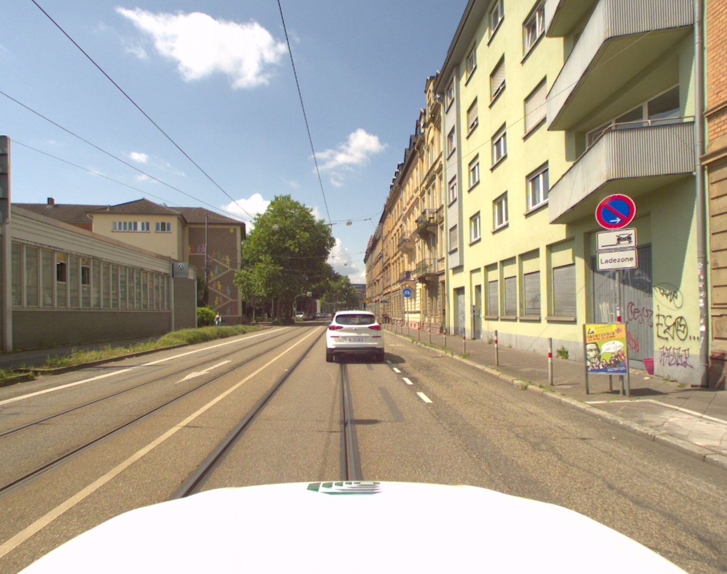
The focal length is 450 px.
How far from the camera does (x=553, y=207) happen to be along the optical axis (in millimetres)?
13163

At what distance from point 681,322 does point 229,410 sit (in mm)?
8775

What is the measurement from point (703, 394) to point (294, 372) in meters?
8.41

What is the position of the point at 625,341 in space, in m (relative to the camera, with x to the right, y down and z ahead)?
(6.37, 1.34, 11.36)

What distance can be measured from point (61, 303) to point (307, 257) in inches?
1655

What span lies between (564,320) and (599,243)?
6184mm

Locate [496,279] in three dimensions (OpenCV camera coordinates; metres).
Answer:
(5.82, -0.29, 20.36)

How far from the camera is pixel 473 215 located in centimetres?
2342

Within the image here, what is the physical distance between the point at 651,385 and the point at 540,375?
219 centimetres

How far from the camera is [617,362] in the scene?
11676 mm

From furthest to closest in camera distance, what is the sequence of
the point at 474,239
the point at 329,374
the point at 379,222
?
the point at 379,222 → the point at 474,239 → the point at 329,374

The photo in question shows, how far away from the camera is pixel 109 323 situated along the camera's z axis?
25004 millimetres

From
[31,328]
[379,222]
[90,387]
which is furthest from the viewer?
[379,222]

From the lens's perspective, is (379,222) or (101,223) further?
(379,222)

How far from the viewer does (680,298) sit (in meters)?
9.27

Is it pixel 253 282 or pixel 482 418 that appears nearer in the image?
pixel 482 418

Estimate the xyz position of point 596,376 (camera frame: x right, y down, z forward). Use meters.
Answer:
(5.04, 1.95, 10.03)

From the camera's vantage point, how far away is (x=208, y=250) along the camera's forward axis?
60.8 metres

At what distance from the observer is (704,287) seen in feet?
28.3

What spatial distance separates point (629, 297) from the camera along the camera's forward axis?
11.2 metres

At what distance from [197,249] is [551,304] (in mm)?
54168

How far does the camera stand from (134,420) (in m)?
6.19

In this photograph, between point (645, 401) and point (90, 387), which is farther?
point (90, 387)
